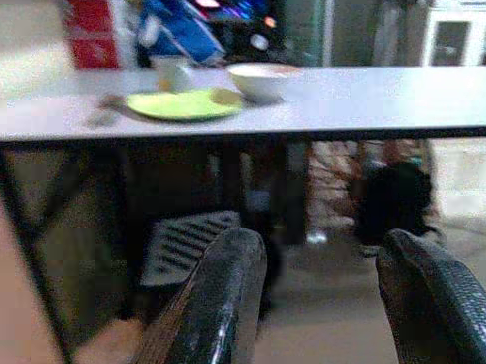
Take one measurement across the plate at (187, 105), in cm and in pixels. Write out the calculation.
Actual size ≈ 20.8 cm
Opposite edges: (132, 110), (241, 101)
Apparent size = √((241 - 132)² + (110 - 101)²) = 109 px
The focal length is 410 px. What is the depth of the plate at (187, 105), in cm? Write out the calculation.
Depth = focal length · actual size / apparent size = 410 · 20.8 / 109 = 78.2 cm
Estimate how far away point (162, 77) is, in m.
0.871
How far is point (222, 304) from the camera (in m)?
0.068
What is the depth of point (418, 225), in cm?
142.1
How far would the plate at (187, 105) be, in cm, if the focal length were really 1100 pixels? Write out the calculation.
Depth = focal length · actual size / apparent size = 1100 · 20.8 / 109 = 209.9 cm
